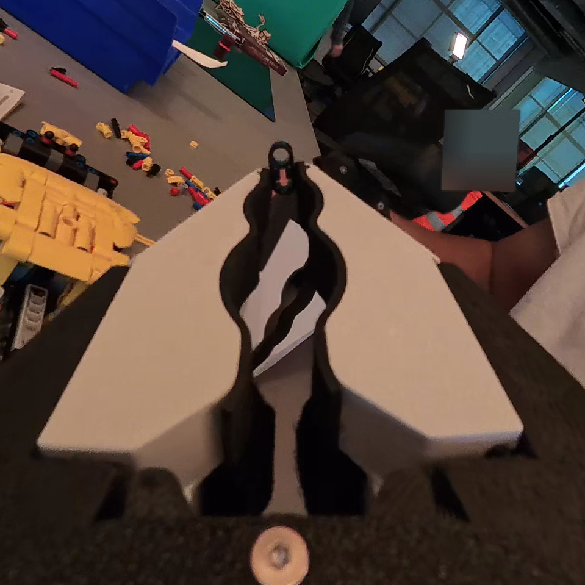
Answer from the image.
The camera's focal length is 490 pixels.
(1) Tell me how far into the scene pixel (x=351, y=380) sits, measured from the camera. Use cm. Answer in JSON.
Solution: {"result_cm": 7.5}
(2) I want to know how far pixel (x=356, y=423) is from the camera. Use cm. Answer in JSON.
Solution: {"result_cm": 7.4}
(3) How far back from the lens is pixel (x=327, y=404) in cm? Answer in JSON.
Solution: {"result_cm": 7.8}
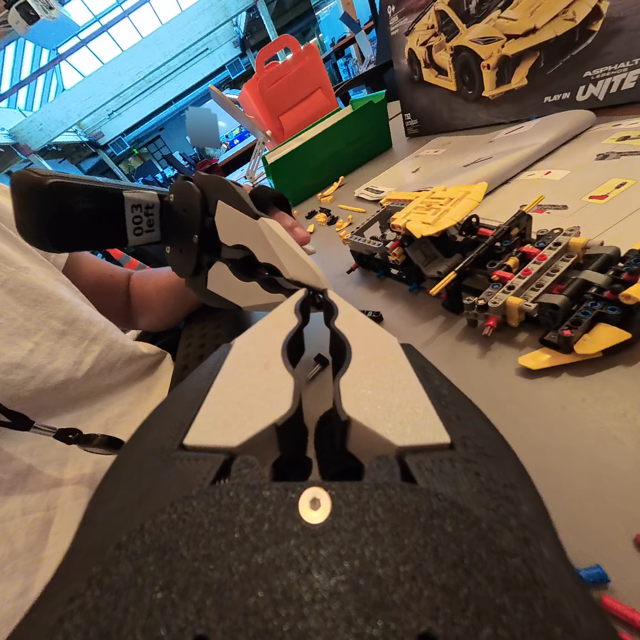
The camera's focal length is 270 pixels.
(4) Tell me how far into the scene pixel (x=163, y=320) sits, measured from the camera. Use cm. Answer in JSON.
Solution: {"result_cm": 40.5}
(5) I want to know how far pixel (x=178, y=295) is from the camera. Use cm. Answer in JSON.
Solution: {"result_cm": 38.8}
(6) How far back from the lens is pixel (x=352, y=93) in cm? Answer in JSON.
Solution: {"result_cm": 218.1}
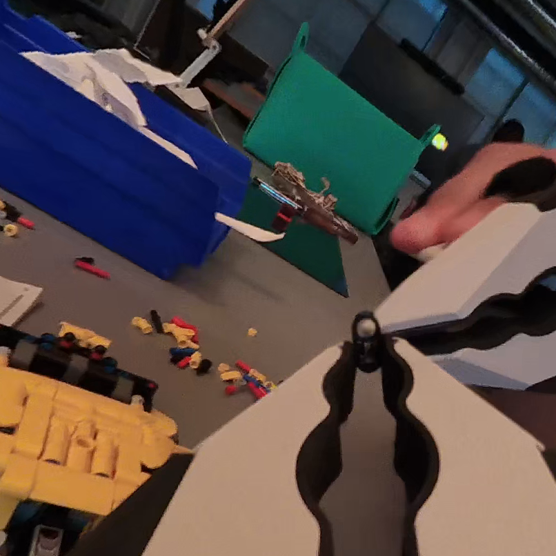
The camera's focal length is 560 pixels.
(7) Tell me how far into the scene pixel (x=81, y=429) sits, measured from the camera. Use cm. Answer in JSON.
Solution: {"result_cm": 20.4}
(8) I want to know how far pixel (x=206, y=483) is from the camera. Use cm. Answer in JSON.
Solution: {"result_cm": 8.6}
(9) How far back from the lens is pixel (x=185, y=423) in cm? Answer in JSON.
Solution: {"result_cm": 35.3}
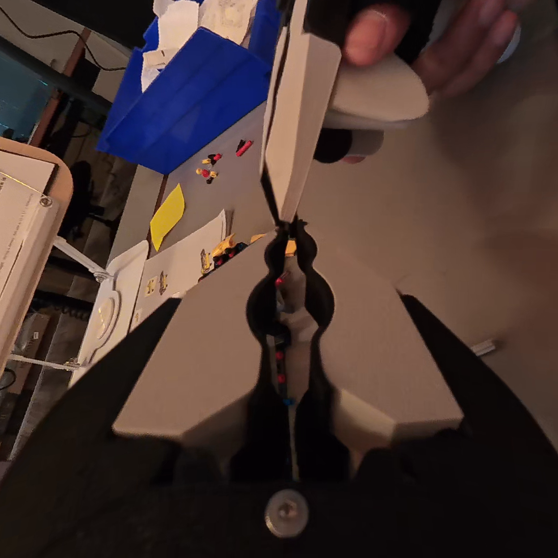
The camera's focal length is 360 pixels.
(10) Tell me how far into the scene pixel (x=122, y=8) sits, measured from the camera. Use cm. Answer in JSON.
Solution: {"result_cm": 114.2}
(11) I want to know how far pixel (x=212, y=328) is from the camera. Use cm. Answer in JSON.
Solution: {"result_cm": 8.7}
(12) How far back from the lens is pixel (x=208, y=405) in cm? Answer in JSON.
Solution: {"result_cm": 7.0}
